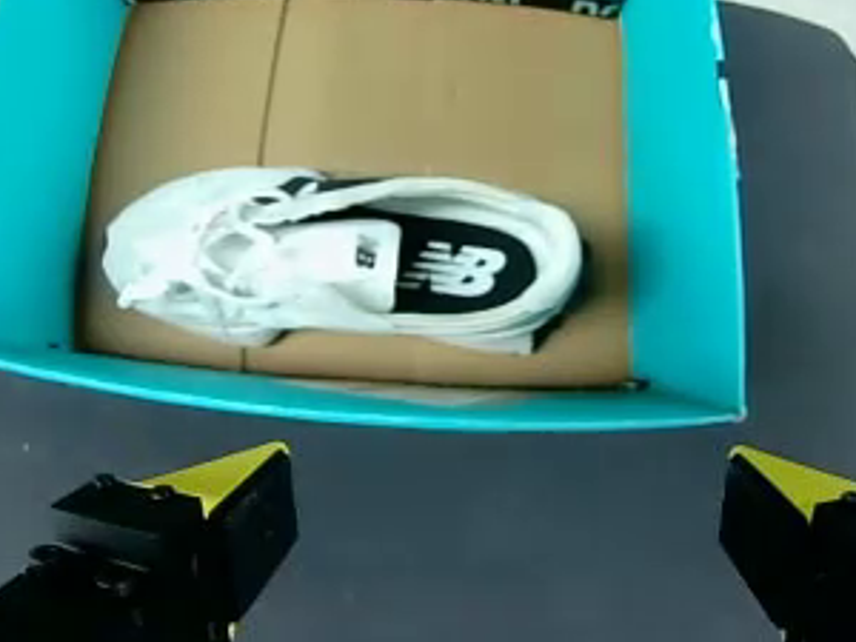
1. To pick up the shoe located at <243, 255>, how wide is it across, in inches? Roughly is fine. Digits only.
3
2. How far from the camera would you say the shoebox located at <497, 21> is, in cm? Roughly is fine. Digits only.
42
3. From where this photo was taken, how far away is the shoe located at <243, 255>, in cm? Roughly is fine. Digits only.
30
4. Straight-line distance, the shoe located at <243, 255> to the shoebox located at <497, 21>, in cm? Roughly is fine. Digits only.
24
